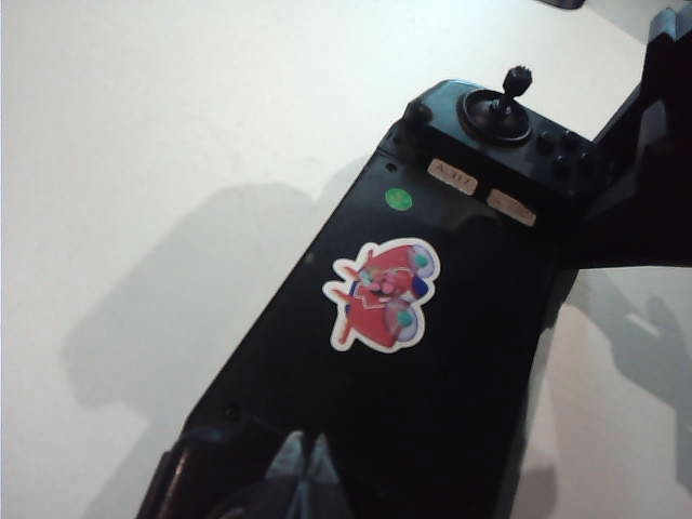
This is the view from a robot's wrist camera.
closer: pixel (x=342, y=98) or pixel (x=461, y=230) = pixel (x=461, y=230)
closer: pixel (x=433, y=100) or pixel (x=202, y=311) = pixel (x=202, y=311)
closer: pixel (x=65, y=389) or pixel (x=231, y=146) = pixel (x=65, y=389)
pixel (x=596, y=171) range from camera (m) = 0.192
